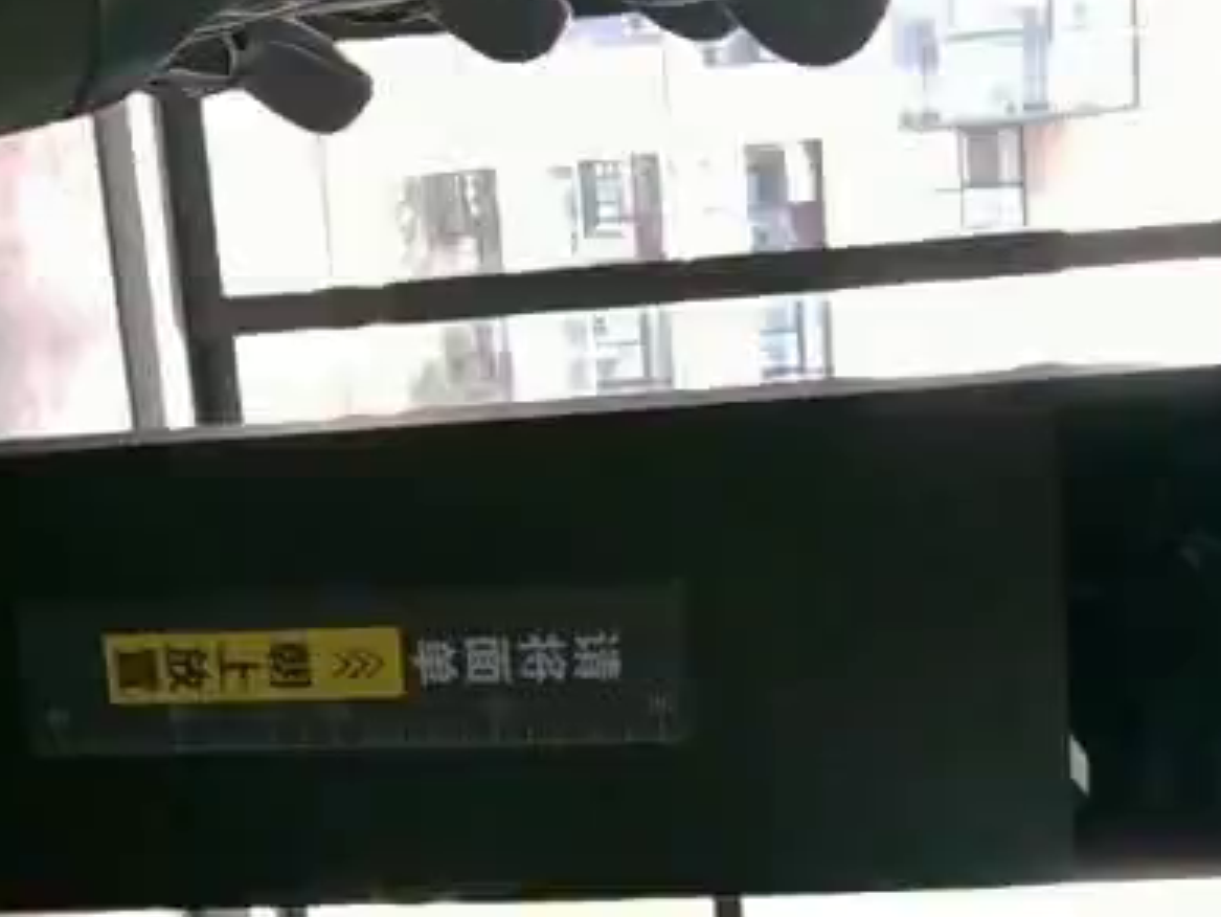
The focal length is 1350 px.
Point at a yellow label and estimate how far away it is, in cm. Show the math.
Position in the image: (306, 661)
Edge pixels: (108, 672), (403, 662)
Span in the image = sqrt((403 - 108)^2 + (672 - 662)^2) = 295 px
Physical span: about 9.0 cm
Distance from the camera = focal length * physical span / span in the image = 1350 * 9.0 / 295 = 41.2 cm
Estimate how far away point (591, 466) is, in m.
0.376
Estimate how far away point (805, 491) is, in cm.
36.9
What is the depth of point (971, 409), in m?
0.360
